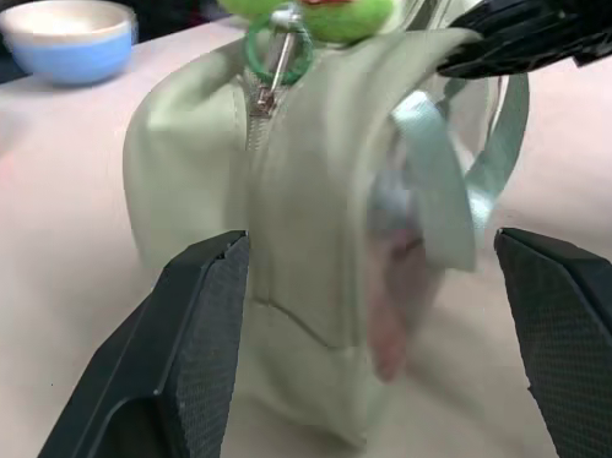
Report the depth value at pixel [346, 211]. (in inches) approximately 5.3 in
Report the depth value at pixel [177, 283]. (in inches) approximately 3.0 in
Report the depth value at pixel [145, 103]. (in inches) approximately 6.6 in
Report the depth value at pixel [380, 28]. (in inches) approximately 7.3 in
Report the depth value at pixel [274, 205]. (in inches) approximately 5.8 in
